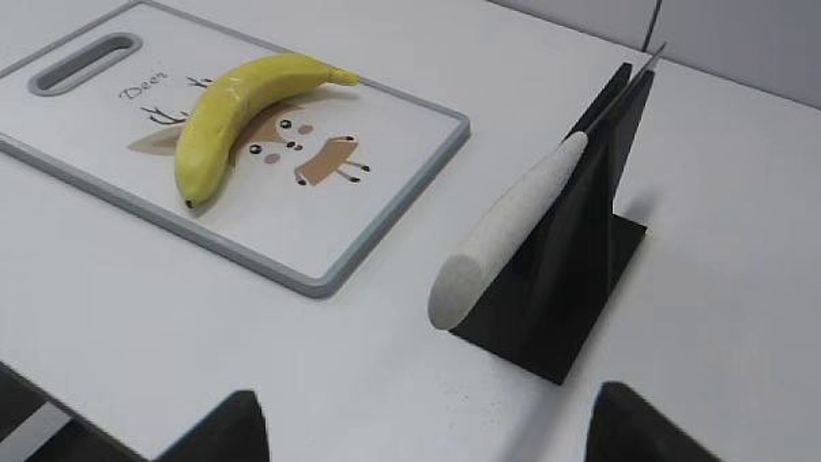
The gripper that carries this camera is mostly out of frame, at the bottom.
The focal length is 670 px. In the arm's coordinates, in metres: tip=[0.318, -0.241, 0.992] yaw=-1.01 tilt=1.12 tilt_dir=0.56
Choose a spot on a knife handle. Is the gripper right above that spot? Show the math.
Knife handle: pixel (512, 225)
Where the gripper would land: below the image
Offset right in the image ≈ 0.036 m
Offset up in the image ≈ 0.142 m
Image right, in the arm's axes = (cos(yaw), sin(yaw)) = (cos(-1.01), sin(-1.01)) = (0.532, -0.847)
Image up, in the arm's axes = (-sin(yaw), cos(yaw)) = (0.847, 0.532)
Move = offset right × image right + offset up × image up = 0.036 × (0.532, -0.847) + 0.142 × (0.847, 0.532) = (0.139, 0.045) m
Target = tip + move = (0.318, -0.241) + (0.139, 0.045) = (0.457, -0.196) m
Distance to move = √(0.139² + 0.045²) = 0.146 m
Lined up (within 0.02 m)? 0.146 ≥ 0.02, so no
